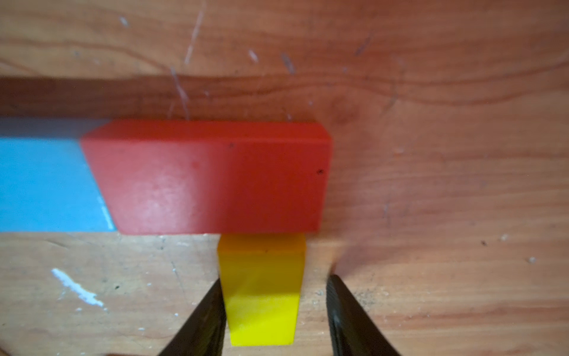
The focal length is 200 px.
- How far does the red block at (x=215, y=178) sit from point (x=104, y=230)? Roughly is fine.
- 40 mm
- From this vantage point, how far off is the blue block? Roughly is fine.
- 52 mm
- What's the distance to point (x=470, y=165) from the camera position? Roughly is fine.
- 73 mm
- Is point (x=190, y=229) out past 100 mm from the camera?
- no
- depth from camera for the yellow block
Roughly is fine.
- 76 mm
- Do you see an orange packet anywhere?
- no
